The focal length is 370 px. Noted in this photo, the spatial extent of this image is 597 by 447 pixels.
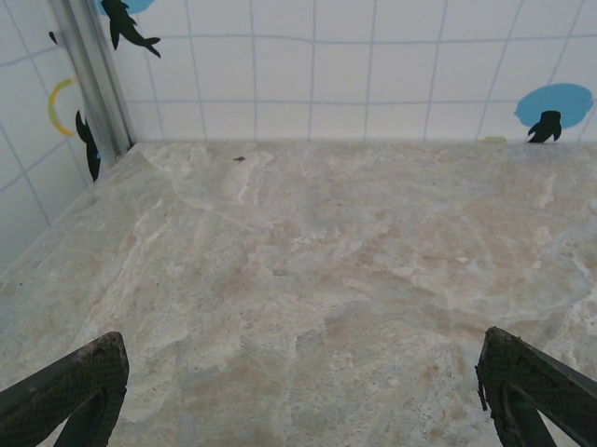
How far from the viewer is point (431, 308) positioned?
24.4 cm

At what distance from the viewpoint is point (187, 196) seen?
36.8 cm

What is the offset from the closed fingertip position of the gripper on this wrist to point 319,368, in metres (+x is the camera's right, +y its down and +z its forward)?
(0.012, 0.050, 0.117)

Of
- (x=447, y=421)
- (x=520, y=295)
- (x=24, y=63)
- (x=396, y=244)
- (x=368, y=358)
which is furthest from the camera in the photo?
(x=24, y=63)

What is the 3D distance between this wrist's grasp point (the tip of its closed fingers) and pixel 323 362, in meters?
0.13

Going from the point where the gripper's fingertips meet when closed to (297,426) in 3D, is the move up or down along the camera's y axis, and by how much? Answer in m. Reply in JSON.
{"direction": "down", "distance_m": 0.071}

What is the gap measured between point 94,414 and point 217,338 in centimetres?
15.0

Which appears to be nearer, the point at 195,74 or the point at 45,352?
the point at 45,352

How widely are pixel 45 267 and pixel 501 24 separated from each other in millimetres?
516

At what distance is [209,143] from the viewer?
464 mm

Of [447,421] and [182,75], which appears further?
[182,75]

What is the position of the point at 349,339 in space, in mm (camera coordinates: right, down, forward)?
(32, 71, 227)

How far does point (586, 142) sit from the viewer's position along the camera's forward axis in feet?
1.57

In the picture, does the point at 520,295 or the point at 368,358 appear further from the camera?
the point at 520,295

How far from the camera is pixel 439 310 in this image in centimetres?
24.3

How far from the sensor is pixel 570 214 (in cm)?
32.2

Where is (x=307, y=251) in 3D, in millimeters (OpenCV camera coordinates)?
(8, 21, 294)

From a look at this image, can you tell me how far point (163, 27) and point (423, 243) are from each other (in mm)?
385

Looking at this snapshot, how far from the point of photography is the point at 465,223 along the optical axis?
31.8 centimetres

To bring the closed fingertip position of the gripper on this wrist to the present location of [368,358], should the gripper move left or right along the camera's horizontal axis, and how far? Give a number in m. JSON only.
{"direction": "right", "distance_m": 0.041}

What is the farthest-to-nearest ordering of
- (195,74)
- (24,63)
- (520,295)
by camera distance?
(195,74) > (24,63) > (520,295)

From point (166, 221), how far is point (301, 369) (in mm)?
193

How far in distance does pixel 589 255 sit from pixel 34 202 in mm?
513

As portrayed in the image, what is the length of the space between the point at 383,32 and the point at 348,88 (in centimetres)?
7.5

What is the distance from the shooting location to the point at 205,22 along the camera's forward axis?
424 millimetres

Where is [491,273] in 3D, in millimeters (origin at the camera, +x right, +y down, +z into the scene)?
(143, 36, 269)

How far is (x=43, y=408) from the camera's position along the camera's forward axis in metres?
0.07
